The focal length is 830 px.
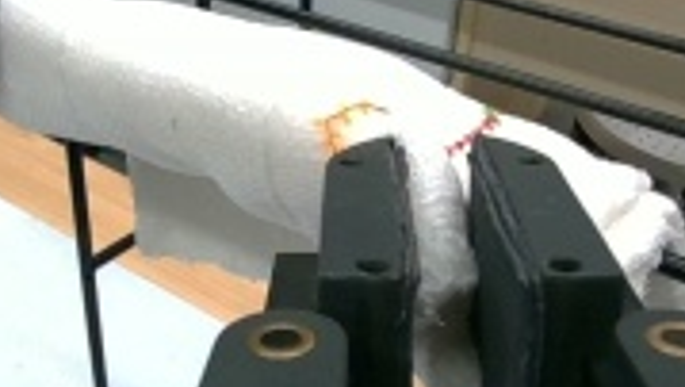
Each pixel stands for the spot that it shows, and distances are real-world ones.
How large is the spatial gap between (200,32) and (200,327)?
368 mm

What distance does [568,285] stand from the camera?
7.3 centimetres

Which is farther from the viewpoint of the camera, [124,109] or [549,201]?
[124,109]

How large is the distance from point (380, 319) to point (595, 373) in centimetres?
1.9

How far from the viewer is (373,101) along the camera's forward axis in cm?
12.3

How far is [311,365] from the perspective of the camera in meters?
0.065

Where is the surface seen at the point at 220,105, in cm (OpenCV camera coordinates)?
(-2.0, -1.5, 14.0)

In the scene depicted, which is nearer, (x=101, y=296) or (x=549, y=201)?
(x=549, y=201)

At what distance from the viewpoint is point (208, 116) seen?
142mm

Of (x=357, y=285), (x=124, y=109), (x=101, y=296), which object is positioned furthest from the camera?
(x=101, y=296)

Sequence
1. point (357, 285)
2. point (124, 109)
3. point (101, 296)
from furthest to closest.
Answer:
point (101, 296), point (124, 109), point (357, 285)

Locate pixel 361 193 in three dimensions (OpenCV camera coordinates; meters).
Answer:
(0.002, 0.000, 0.090)

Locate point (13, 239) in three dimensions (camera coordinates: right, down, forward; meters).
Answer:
(-0.221, 0.030, 0.567)

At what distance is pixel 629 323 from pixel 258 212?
0.271 feet

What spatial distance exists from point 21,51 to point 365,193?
104 mm

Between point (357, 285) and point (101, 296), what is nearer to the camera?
point (357, 285)

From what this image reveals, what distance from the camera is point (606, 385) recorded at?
0.068 meters

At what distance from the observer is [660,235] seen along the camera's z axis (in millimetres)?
124

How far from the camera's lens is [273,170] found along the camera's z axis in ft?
0.423

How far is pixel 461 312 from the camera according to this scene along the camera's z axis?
3.80 inches

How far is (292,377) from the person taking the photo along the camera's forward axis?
63 mm
